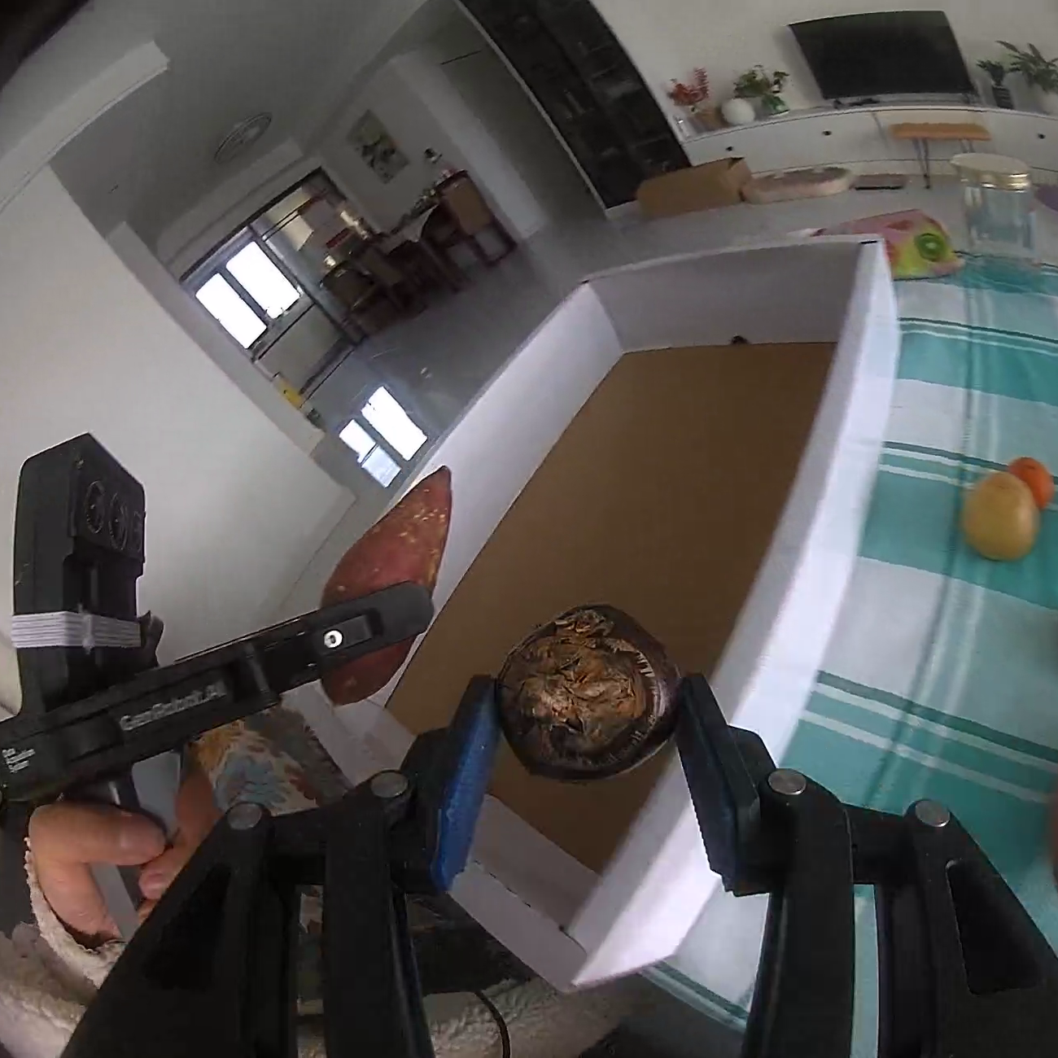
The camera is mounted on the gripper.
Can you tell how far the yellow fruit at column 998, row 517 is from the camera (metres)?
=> 0.193 metres
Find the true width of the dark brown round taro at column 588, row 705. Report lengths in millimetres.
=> 40 millimetres
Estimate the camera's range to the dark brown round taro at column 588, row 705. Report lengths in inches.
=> 3.9 inches
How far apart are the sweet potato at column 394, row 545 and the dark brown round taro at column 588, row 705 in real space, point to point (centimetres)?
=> 10.3 centimetres
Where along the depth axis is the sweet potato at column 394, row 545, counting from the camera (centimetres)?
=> 16.9 centimetres
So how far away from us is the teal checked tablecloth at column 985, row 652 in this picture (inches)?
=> 7.6 inches
